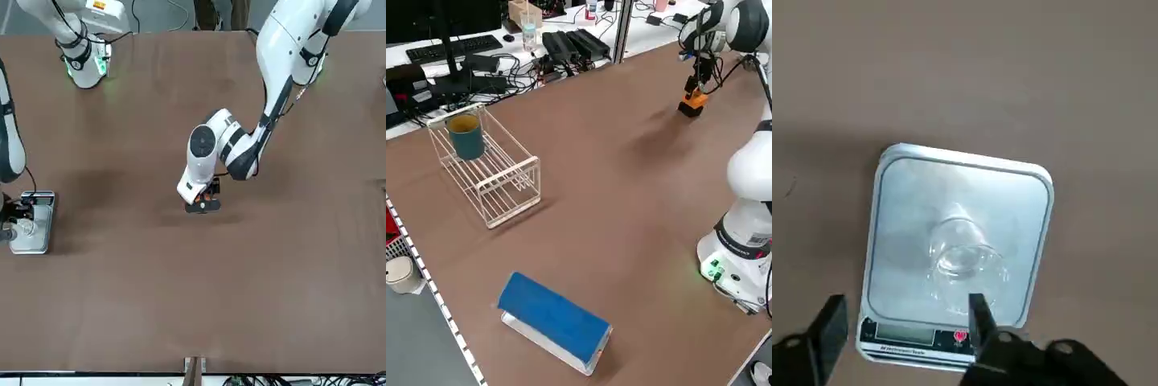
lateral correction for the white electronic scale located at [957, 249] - Right 3 cm.
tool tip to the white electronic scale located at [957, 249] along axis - 10 cm.
